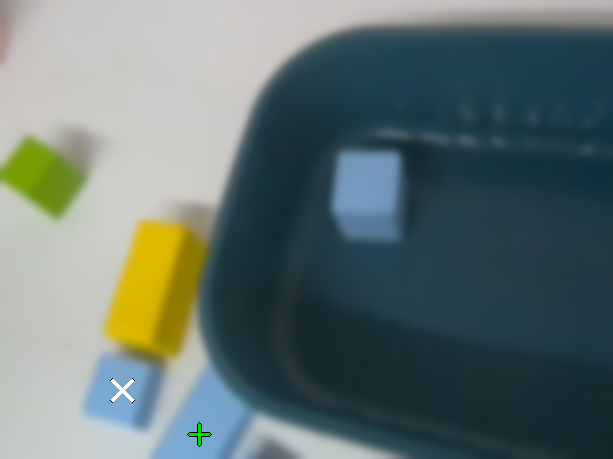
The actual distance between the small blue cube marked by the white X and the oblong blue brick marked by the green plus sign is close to 4.7 cm.
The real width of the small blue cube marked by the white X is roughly 3.4 cm.
